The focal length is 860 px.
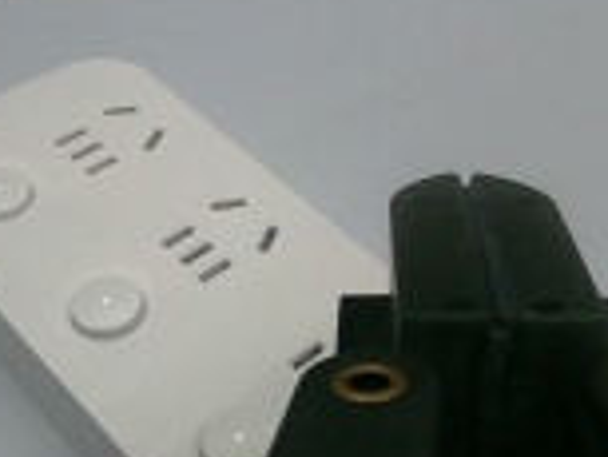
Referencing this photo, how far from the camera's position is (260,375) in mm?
167

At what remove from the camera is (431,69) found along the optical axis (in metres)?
0.287

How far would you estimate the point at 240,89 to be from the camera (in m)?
0.279

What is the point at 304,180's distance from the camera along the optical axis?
250 millimetres

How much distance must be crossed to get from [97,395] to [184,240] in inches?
1.61

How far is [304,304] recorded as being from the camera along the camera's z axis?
0.179 m

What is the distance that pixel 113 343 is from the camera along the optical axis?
0.172 m

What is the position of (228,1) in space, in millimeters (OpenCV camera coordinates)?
(-25, -79, 312)

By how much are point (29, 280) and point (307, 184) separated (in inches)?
3.57

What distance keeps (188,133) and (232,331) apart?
61mm

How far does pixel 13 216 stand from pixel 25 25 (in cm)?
12.5

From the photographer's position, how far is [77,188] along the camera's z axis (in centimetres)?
20.1

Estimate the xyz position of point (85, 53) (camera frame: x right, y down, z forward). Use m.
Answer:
(-0.069, -0.056, 0.290)

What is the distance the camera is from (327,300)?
18.0cm

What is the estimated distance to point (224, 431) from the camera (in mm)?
157

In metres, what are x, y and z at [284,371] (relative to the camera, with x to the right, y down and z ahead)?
(-0.003, 0.028, 0.167)
